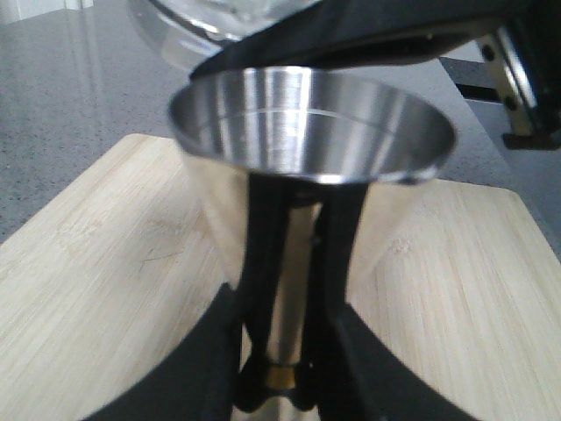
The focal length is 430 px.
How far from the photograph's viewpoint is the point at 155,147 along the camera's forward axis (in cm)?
30.2

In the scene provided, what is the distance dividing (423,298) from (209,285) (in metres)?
0.099

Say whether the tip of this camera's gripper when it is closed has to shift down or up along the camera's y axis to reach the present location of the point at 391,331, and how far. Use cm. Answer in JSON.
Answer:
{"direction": "down", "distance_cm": 2.5}

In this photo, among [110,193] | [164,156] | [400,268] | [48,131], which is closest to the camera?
[400,268]

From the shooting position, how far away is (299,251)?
60 millimetres

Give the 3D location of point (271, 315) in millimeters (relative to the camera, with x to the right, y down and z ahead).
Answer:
(-2, 22, 77)

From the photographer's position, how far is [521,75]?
0.104 meters

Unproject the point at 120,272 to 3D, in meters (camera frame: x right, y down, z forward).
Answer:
(-0.072, 0.036, 0.195)

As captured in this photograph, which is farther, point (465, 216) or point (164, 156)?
point (164, 156)

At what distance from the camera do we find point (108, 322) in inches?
6.76

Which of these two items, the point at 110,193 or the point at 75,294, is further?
the point at 110,193

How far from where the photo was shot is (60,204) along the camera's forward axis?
23.4 centimetres

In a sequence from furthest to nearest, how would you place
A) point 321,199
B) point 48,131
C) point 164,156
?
point 48,131 → point 164,156 → point 321,199

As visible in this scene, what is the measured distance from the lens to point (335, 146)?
0.283 ft

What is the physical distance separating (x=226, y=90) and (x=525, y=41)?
0.070 m

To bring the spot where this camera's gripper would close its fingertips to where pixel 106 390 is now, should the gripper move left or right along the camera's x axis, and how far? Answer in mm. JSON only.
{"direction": "left", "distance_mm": 59}

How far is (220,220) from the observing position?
0.210 feet

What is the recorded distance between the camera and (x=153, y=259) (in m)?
0.205

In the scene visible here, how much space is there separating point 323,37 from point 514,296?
178mm

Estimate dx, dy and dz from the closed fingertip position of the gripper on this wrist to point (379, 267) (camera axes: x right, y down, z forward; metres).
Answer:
(0.050, 0.004, 0.101)

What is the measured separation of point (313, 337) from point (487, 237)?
19.9 centimetres

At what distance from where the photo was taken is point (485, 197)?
0.290m

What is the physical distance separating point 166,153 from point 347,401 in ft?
0.803

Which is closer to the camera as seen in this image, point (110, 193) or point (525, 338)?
point (525, 338)

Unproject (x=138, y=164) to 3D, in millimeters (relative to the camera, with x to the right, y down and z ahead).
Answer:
(-91, -18, 279)

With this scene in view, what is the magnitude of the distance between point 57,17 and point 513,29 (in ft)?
2.364

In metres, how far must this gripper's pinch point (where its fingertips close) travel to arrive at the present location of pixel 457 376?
0.093
